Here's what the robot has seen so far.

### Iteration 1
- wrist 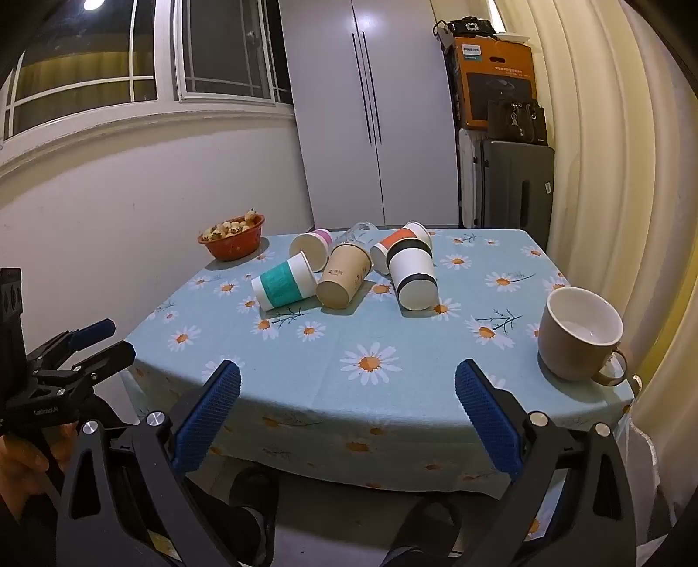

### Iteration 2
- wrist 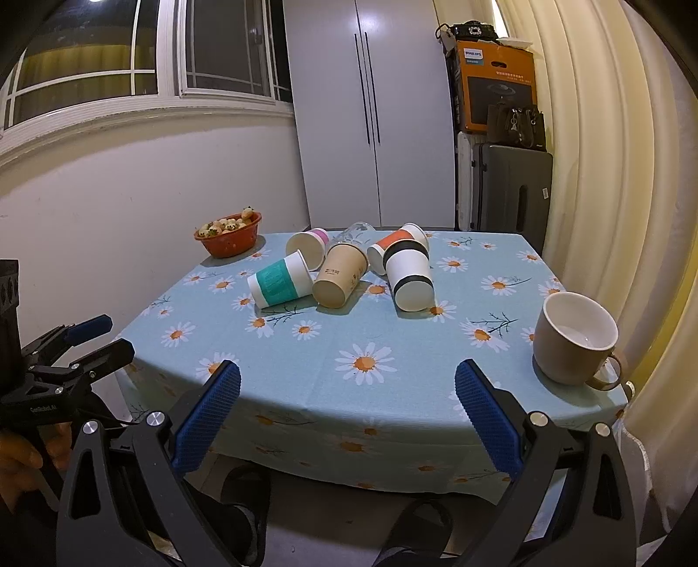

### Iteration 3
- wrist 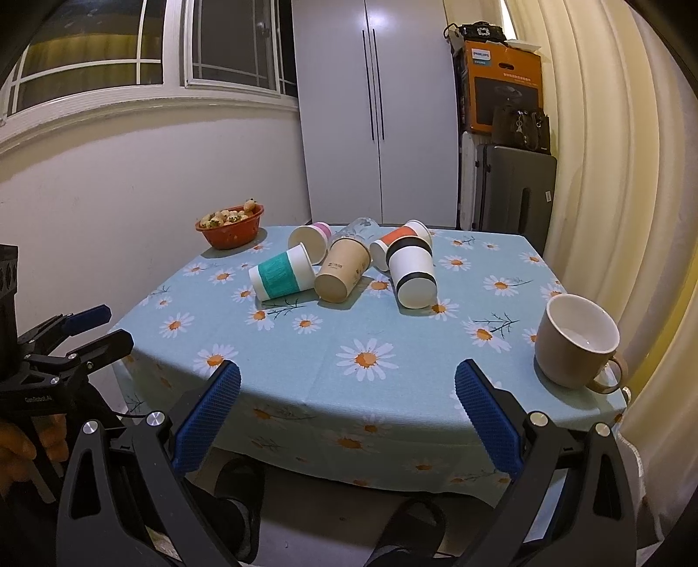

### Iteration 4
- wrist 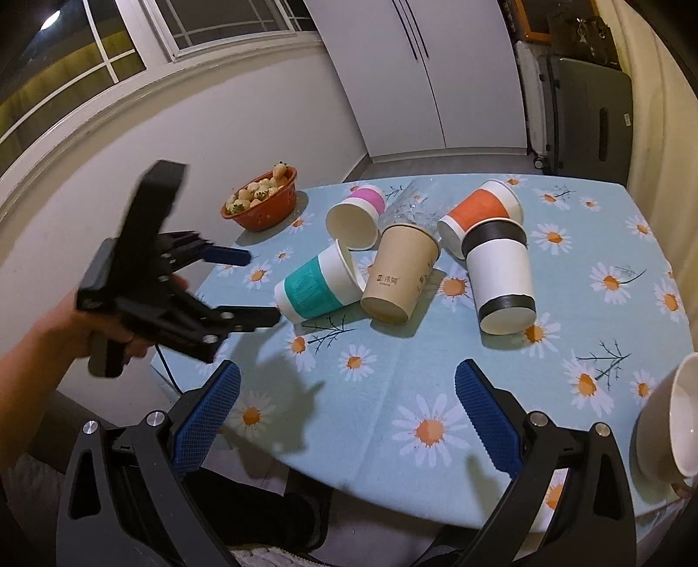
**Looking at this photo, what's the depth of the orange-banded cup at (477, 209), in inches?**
Approx. 10.2 inches

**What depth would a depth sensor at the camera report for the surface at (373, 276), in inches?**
Approx. 10.1 inches

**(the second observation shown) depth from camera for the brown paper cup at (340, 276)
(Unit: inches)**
Approx. 14.4 inches

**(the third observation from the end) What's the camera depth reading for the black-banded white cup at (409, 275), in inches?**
Approx. 13.2 inches

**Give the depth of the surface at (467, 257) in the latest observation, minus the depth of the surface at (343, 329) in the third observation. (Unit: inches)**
-3.6 inches

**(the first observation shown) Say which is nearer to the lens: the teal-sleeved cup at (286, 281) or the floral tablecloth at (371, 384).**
The floral tablecloth

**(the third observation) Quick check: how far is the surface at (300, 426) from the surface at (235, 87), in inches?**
Approx. 52.2 inches

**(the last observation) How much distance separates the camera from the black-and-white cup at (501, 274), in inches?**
Approx. 7.7 inches

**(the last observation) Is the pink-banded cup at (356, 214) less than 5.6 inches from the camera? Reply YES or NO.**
NO

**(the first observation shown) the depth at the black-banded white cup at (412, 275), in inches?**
Approx. 13.1 inches

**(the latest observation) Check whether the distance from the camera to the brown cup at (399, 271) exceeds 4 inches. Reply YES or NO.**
YES

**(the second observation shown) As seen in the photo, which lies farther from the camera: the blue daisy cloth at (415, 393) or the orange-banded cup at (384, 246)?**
The orange-banded cup

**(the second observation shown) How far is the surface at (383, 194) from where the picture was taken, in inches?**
Approx. 65.5 inches

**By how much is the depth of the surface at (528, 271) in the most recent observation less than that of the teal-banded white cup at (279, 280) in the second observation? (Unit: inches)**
7.2 inches

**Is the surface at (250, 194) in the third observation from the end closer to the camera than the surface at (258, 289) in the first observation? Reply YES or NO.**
NO

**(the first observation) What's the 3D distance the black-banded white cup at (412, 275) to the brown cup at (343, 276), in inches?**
Approx. 3.7 inches

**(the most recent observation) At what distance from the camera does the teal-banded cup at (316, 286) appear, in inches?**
Approx. 10.8 inches

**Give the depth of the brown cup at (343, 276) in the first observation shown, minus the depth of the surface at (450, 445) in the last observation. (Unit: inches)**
7.6 inches

